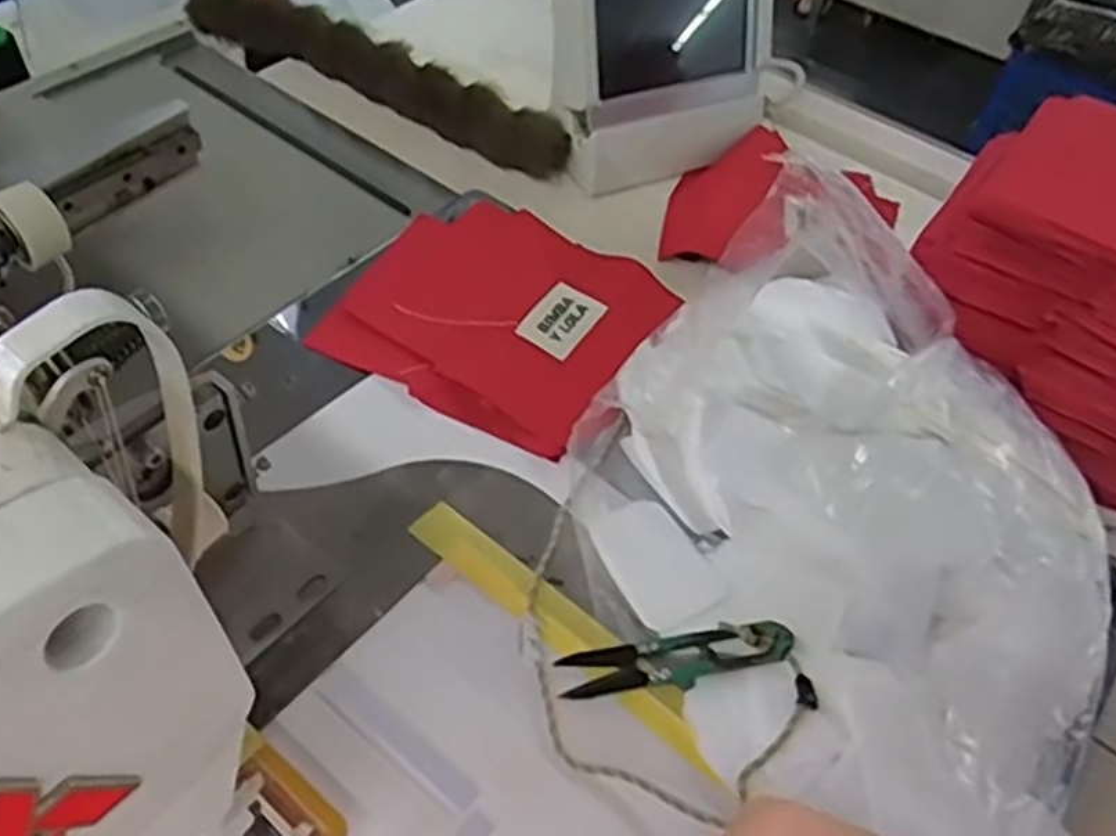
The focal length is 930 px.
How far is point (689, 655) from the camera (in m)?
0.409
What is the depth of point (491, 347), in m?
0.553
